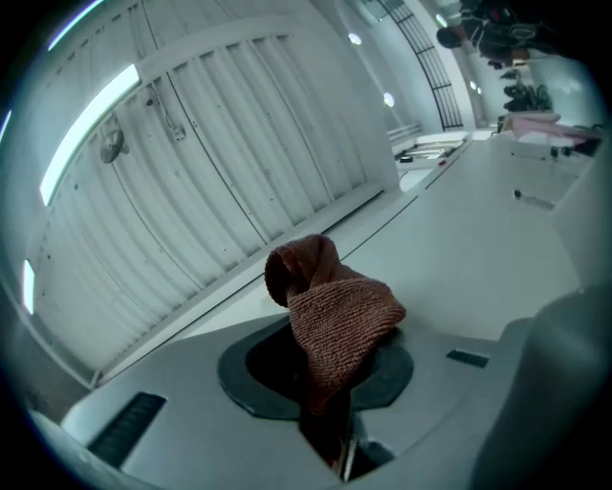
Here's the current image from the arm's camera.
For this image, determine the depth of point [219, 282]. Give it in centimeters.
102 centimeters.

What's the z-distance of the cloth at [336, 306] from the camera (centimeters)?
It's about 7 centimeters away.

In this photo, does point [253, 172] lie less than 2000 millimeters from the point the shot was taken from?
yes

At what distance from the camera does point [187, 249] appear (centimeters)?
I'd estimate 94 centimeters.

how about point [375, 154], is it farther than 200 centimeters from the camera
no

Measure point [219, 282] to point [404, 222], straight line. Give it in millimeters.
~1239 millimeters

